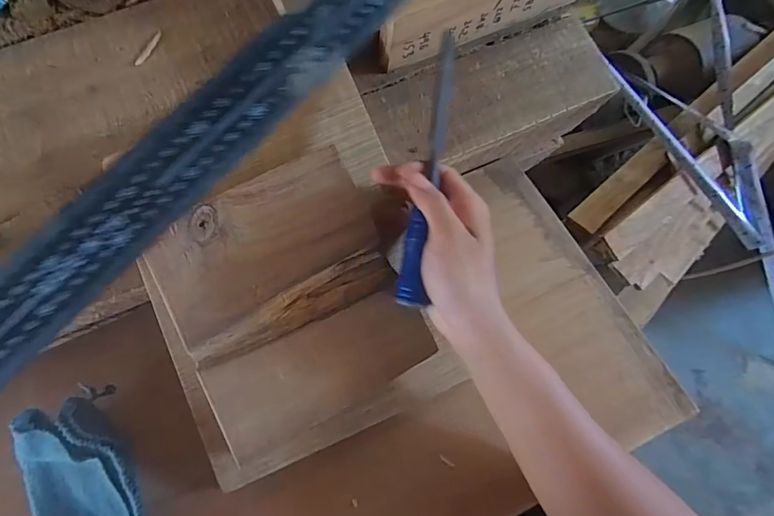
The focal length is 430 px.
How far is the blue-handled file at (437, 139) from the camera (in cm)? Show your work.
Opposite edges: (446, 32), (416, 307)
True span ~ 21.5 cm
Span in the image = sqrt((446 - 416)**2 + (307 - 32)**2) = 277 px
Distance = focal length * true span / span in the image = 430 * 21.5 / 277 = 33.4 cm
